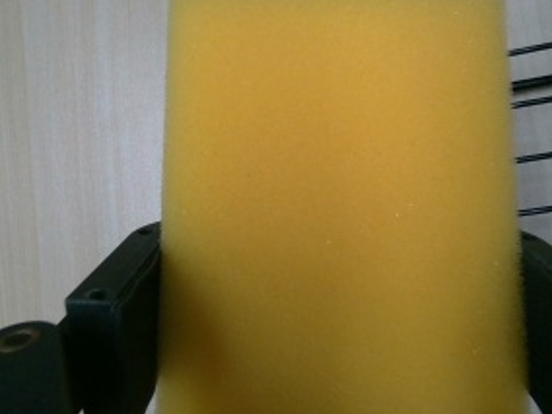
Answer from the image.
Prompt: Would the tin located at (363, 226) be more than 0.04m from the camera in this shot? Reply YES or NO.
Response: not visible

Prompt: What's the distance between the yellow sponge located at (339, 214) and pixel (173, 137)? Answer in m. Just the number.
Response: 0.032

Prompt: Distance of pixel (306, 313) from camera < 0.1m? Reply YES or NO.
Response: YES

Prompt: Could you estimate how far pixel (240, 280) is from the camera? Answer in m. Just the number.
Response: 0.067

